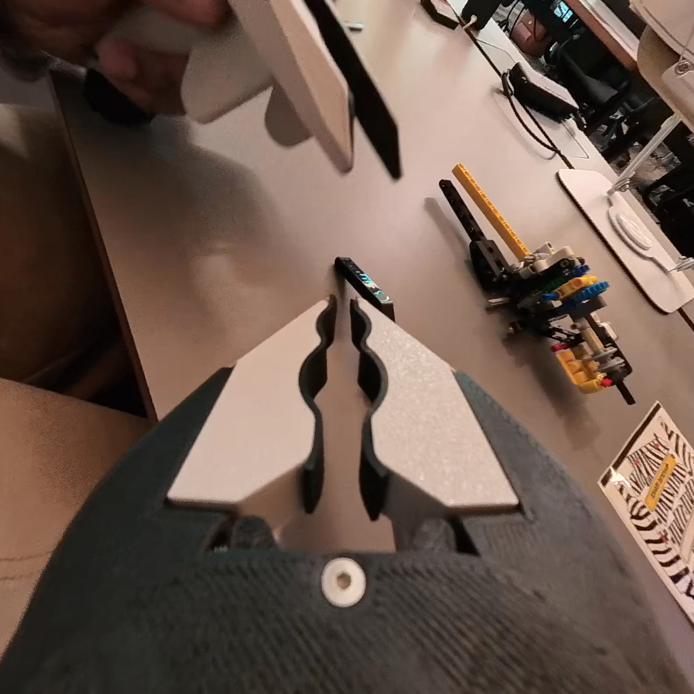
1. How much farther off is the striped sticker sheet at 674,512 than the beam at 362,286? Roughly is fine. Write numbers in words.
Three inches
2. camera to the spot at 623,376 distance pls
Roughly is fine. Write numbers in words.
Ten inches
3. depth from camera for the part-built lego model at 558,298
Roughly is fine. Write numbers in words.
Ten inches
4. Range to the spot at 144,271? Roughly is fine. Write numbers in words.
Six inches
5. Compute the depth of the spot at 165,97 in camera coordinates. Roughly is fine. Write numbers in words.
Seven inches
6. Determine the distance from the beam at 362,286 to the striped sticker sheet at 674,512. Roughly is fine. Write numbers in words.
Eleven inches
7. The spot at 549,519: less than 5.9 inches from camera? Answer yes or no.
Yes
